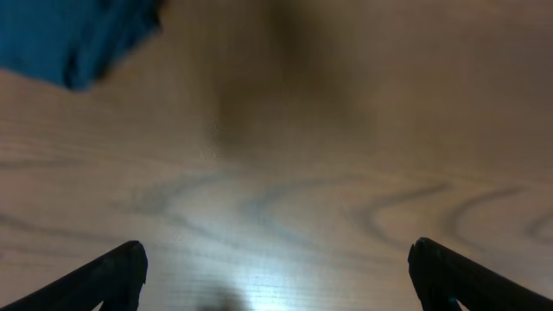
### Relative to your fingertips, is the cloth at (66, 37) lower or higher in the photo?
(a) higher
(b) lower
(a) higher

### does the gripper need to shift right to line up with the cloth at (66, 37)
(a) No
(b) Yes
(a) No

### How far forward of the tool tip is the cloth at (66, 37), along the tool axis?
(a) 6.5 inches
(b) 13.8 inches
(a) 6.5 inches

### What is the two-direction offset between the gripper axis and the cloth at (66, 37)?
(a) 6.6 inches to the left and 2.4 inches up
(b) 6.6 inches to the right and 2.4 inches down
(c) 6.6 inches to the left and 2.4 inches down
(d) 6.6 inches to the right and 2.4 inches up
(a) 6.6 inches to the left and 2.4 inches up

